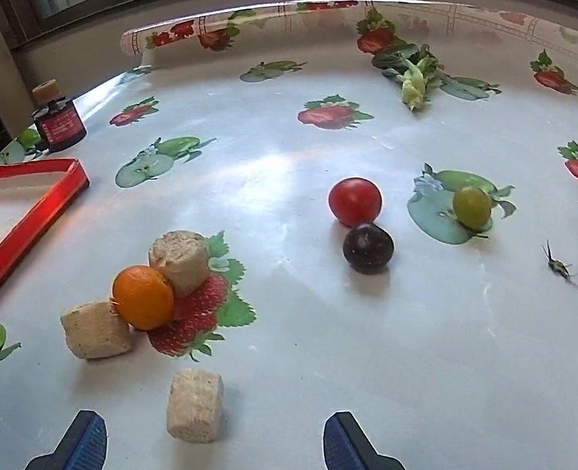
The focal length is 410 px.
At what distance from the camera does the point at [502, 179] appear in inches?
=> 11.4 in
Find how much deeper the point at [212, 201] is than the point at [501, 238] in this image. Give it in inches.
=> 2.3 in
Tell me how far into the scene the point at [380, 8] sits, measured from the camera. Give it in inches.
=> 20.8 in
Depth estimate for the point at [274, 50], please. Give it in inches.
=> 23.7 in
